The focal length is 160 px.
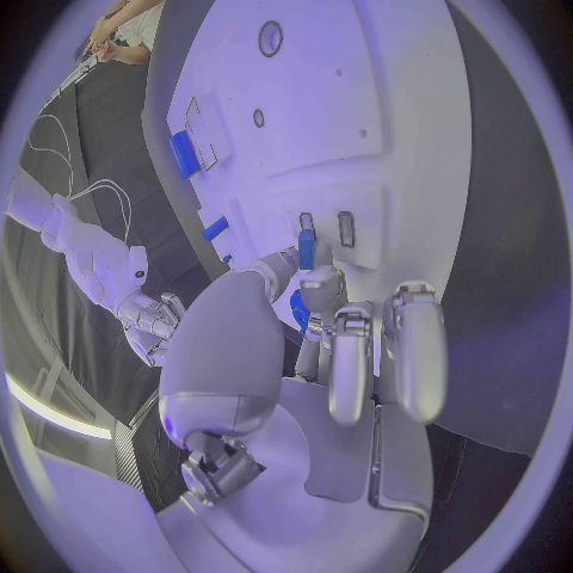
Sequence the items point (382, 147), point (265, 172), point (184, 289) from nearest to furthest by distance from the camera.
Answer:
point (382, 147), point (265, 172), point (184, 289)

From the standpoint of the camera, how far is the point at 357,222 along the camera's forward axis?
0.336 feet

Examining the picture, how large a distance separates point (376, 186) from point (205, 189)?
26.4 centimetres

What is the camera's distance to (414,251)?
0.088 meters

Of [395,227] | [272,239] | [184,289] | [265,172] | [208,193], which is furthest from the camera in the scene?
[184,289]

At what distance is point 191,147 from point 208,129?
8.7cm

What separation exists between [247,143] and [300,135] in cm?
6.5

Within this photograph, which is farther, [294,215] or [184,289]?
[184,289]

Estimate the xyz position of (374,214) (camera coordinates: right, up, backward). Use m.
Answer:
(0.055, 0.039, -0.091)

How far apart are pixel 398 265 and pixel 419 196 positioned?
0.148 ft

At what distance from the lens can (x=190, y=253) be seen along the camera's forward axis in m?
1.042

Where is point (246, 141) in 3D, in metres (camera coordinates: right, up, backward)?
(-0.040, 0.112, -0.126)

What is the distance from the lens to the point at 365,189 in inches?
3.40

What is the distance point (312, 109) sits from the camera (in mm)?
75

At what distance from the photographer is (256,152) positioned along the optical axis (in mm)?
126

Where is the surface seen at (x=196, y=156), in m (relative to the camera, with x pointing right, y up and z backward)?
(-0.140, 0.160, -0.189)

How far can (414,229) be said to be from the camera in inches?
3.21

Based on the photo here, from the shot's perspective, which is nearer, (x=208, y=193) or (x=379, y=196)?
(x=379, y=196)

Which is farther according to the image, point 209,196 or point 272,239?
point 209,196

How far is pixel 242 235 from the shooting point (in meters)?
0.222

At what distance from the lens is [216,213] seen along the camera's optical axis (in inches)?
9.35

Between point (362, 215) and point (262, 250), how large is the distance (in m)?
0.155
